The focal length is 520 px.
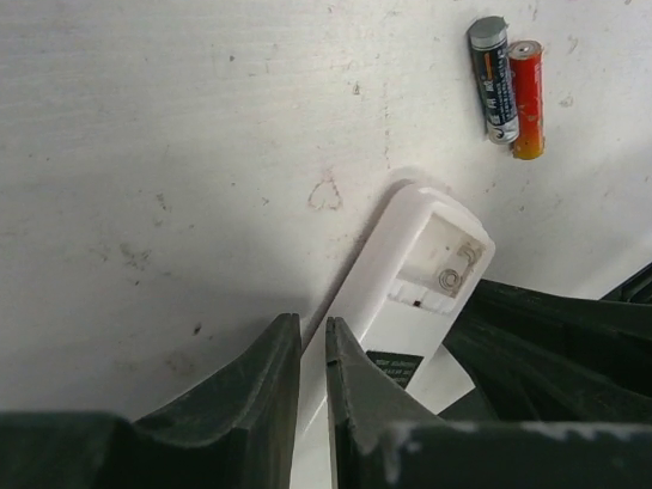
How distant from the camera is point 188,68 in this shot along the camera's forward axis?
0.10 meters

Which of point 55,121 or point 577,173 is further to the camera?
point 577,173

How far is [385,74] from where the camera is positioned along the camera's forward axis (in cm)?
13.6

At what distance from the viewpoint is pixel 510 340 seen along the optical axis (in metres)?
0.18

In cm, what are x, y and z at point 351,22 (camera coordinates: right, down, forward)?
(0.6, -5.2, 12.2)

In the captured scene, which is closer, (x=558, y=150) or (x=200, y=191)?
(x=200, y=191)

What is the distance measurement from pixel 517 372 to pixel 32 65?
16.3 cm

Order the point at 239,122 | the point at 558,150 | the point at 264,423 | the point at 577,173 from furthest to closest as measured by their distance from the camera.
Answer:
the point at 577,173, the point at 558,150, the point at 239,122, the point at 264,423

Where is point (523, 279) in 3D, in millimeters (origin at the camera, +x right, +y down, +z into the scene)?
(99, 17, 257)

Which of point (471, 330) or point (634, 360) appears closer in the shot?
point (634, 360)

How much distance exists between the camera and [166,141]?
0.11m

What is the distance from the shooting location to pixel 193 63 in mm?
102

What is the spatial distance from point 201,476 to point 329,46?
0.333 ft

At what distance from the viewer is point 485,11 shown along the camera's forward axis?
15.0cm

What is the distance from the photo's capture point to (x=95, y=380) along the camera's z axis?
4.70 inches

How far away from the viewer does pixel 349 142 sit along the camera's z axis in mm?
139

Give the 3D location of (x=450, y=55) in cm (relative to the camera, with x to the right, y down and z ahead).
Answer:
(3.6, -5.4, 14.9)

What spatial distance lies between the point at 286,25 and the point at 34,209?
0.06m

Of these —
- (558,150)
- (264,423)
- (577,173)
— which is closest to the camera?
(264,423)

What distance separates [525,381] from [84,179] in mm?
149

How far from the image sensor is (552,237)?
0.842 ft

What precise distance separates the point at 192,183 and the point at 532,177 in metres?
0.15
